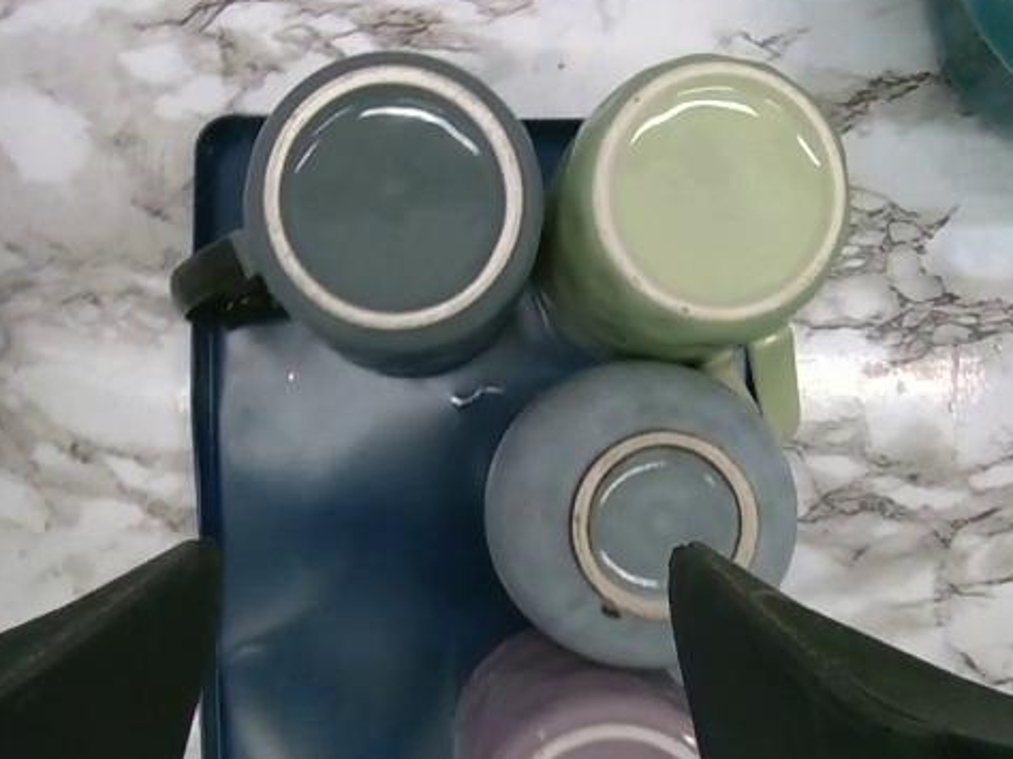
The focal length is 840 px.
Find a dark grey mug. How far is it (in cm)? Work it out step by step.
Location: (394, 189)
Opposite edges: (331, 347), (416, 53)
Span in pixels = sqrt((416 - 331)^2 + (347 - 53)^2) = 306 px
Real span: about 8.4 cm
Distance from the camera = focal length * real span / span in pixels = 840 * 8.4 / 306 = 23.1 cm
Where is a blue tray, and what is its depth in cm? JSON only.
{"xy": [340, 473], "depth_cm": 31.7}
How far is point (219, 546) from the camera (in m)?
0.32
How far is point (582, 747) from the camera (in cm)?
23.8
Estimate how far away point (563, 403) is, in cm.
24.8
